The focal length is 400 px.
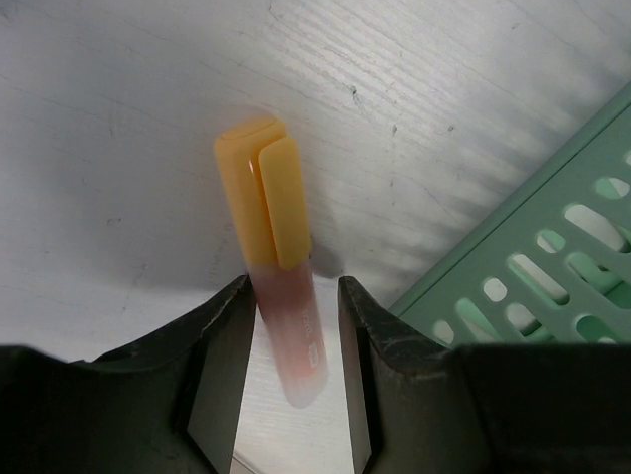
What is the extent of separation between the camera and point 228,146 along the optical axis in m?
0.11

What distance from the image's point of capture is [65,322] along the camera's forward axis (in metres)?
0.14

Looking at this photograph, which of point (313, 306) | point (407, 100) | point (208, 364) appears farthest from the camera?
point (313, 306)

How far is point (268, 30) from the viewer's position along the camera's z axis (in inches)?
4.28

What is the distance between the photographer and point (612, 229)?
170 millimetres

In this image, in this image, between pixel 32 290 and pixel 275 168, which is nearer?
pixel 275 168

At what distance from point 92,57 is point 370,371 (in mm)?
106

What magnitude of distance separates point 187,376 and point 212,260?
2.92 inches

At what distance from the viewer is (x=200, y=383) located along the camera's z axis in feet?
0.26

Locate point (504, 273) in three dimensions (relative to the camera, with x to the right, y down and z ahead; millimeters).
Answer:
(67, 13, 140)

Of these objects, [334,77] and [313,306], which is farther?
[313,306]

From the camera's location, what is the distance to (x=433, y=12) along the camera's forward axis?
114 mm

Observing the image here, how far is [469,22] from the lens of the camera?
4.63 inches

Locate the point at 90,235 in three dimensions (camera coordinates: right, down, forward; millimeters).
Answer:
(-75, 0, 129)

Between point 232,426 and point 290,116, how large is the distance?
3.65 inches

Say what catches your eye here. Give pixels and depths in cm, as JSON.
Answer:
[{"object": "green slotted file rack", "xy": [558, 265], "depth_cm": 12.7}, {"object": "orange-capped pink plastic highlighter", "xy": [267, 205], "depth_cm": 11.7}]

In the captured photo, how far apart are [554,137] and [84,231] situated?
16.7cm

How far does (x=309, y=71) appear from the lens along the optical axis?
0.381ft
